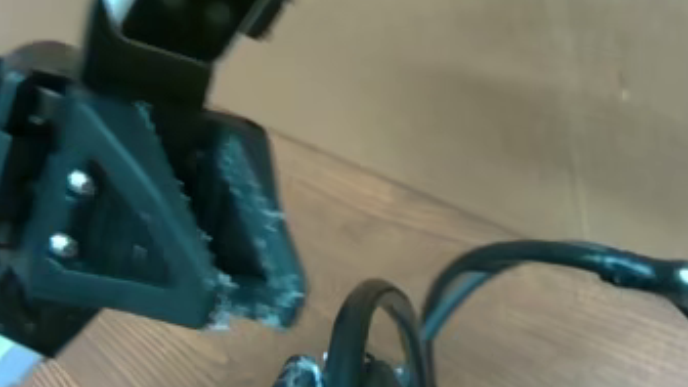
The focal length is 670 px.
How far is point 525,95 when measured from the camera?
48.0 cm

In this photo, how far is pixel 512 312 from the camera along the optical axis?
602 millimetres

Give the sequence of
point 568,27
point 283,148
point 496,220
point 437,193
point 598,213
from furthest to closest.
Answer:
point 283,148 > point 437,193 > point 496,220 > point 598,213 > point 568,27

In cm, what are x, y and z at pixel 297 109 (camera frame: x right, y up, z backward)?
(-5.4, 10.0, -78.5)

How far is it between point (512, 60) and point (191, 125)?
0.292 m

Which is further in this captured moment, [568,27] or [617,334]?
[617,334]

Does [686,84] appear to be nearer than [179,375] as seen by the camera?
Yes

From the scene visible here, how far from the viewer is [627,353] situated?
54.0 cm

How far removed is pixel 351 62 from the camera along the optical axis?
2.016ft

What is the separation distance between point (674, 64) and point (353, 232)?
0.419 metres

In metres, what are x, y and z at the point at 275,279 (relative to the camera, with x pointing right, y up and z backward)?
(-0.020, -0.025, -0.198)

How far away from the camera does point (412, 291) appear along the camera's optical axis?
65.3 cm

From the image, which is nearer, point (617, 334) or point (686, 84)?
point (686, 84)

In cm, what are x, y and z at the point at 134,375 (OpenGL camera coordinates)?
(-22.1, -19.1, -71.6)

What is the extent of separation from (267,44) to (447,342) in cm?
35.9

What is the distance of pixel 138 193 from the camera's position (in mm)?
186

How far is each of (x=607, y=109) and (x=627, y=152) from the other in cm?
3.9

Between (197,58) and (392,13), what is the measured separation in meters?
0.312

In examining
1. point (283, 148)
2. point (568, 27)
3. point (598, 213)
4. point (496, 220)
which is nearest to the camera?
point (568, 27)

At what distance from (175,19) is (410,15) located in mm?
311

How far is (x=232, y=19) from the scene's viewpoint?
22.4 cm

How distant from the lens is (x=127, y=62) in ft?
0.722

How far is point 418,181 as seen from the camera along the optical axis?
71.1 cm
